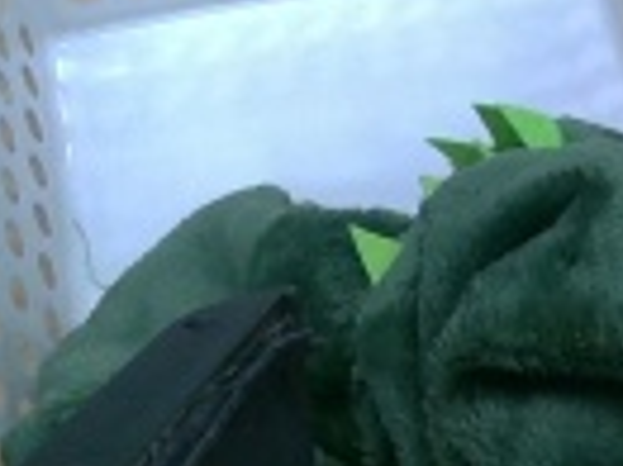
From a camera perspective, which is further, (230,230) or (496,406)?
(230,230)

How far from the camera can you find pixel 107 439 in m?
0.076

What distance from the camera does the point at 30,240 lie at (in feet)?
0.837

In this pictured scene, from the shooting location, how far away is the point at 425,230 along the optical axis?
0.169m

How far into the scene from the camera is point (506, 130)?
0.725 feet

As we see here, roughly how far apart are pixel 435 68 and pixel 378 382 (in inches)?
5.76

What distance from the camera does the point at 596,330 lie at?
13.7 cm

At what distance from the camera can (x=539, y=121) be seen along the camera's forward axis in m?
0.219

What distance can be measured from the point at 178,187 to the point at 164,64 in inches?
1.58

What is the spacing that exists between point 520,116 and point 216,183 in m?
0.092

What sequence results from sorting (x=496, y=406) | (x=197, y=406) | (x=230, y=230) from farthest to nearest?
(x=230, y=230)
(x=496, y=406)
(x=197, y=406)

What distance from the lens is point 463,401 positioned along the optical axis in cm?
14.3

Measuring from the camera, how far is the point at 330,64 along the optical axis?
0.969 ft

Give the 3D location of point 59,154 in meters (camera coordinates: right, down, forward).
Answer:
(-0.061, -0.019, 0.288)

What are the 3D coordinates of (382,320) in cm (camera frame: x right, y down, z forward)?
(1.2, 1.4, 16.5)

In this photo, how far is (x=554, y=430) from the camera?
0.456 feet

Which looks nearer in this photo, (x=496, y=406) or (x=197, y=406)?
(x=197, y=406)

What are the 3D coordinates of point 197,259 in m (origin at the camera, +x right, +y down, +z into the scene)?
(-0.024, 0.006, 0.243)

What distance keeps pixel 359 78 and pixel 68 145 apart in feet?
0.251

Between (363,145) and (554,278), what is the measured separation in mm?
144

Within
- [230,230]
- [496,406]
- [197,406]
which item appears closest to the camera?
[197,406]

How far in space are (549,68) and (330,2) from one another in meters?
0.066
